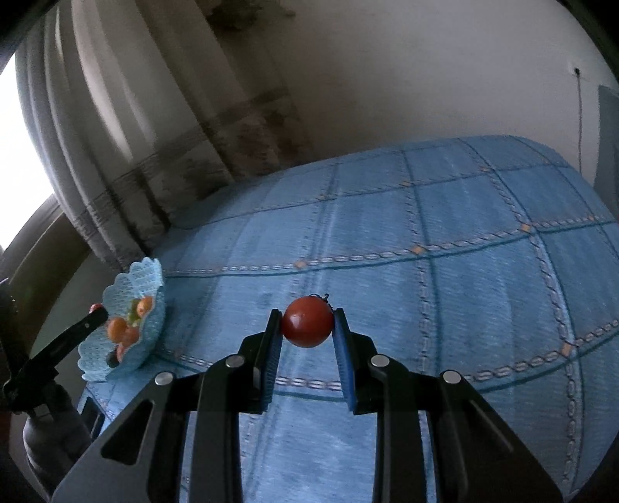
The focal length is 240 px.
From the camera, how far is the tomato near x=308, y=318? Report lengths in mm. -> Around 111 mm
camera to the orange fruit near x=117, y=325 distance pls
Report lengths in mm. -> Around 271 mm
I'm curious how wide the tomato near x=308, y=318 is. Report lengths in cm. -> Around 2.5 cm
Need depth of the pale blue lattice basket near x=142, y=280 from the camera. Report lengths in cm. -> Around 32.8 cm
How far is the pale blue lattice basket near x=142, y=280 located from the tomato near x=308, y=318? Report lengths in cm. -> Around 35.1 cm
